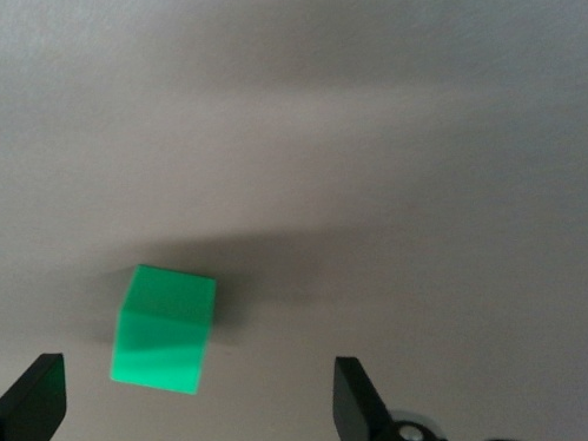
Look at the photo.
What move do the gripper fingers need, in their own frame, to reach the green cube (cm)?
1.3 cm to the left, 1.9 cm up, 0.5 cm forward.

